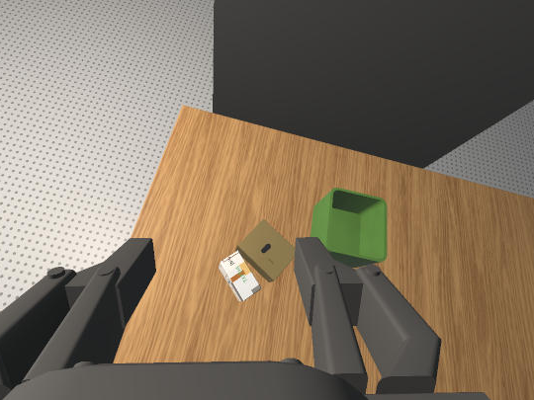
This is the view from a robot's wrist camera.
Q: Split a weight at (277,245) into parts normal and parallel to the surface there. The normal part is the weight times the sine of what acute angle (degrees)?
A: 90 deg.
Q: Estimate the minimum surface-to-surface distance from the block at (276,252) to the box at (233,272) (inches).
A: 0.4 inches.
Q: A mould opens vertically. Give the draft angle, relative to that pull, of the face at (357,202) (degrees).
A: 0 deg.
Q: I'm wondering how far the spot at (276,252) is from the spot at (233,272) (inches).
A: 2.9 inches.
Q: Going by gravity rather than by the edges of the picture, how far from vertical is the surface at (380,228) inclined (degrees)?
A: 2 deg.
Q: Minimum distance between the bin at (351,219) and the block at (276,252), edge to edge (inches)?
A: 1.1 inches.
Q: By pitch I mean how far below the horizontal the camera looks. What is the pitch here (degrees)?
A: 68 deg.
